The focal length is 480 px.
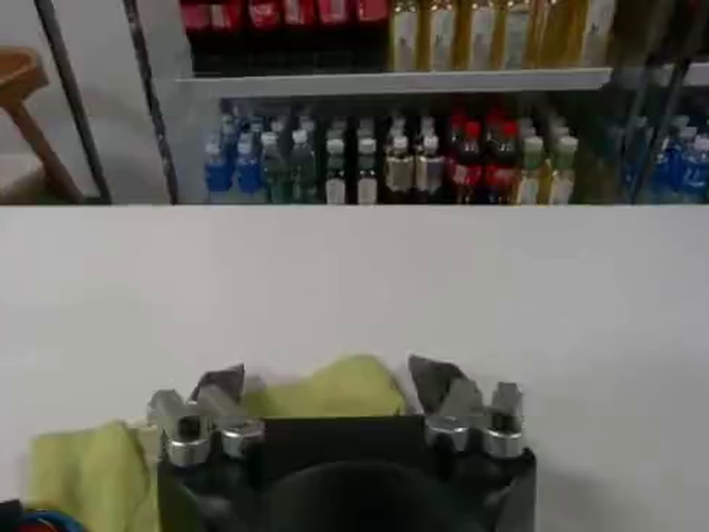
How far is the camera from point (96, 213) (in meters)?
0.366

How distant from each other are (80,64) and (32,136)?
0.536 m

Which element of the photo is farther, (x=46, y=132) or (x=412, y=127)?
(x=46, y=132)

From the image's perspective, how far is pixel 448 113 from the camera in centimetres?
118.4

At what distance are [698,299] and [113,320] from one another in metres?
0.320

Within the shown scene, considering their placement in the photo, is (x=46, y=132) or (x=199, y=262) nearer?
(x=199, y=262)

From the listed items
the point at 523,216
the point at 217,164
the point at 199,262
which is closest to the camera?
the point at 199,262

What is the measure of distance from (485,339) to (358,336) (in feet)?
0.208

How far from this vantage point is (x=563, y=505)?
0.173 m

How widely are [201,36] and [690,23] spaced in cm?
91.5

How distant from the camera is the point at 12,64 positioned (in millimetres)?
1331

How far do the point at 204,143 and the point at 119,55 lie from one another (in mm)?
730

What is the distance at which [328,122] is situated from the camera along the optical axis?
1.219m

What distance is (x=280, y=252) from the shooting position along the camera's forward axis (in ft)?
1.028

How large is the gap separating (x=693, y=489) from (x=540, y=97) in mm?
1179

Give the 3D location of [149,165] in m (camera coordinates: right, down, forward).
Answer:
(-0.795, -0.388, 1.798)

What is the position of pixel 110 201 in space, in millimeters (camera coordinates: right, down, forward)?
(-1003, -264, 1890)

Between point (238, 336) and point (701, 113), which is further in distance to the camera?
point (701, 113)

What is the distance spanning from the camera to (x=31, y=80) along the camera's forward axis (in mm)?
1185

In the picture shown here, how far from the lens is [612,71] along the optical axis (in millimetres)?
981

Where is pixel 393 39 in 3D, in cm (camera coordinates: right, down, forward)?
(7.7, -45.7, 98.1)

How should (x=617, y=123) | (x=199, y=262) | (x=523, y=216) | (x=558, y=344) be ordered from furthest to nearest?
1. (x=617, y=123)
2. (x=523, y=216)
3. (x=199, y=262)
4. (x=558, y=344)

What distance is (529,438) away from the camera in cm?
19.5
